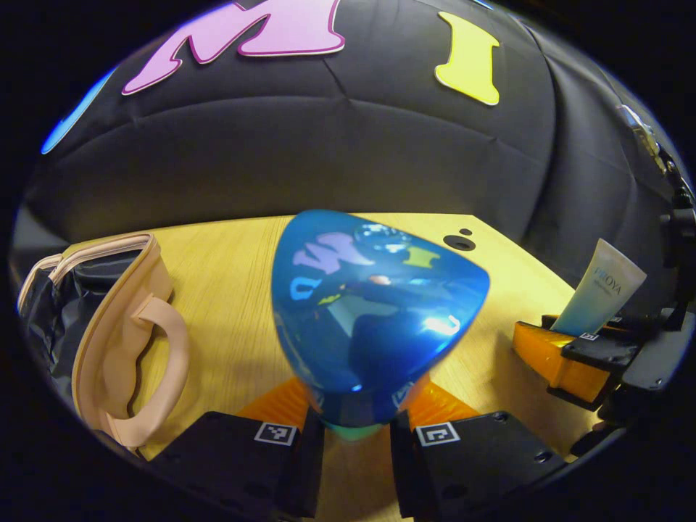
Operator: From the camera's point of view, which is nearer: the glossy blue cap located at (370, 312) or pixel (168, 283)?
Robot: glossy blue cap located at (370, 312)
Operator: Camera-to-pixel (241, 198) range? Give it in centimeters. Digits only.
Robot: 36.3
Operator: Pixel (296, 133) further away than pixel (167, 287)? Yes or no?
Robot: yes
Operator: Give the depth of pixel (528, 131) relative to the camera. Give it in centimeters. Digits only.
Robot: 31.2
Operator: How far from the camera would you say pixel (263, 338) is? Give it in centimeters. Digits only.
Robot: 18.6
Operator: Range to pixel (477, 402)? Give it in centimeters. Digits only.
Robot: 12.6
